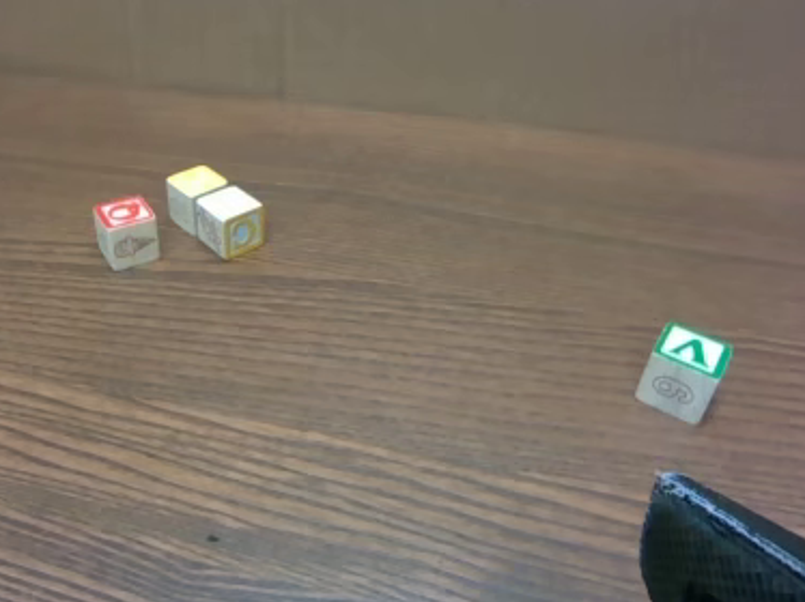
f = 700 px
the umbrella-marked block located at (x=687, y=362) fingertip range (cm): 27
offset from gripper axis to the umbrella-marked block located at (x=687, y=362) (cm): 17 to the right / 10 down
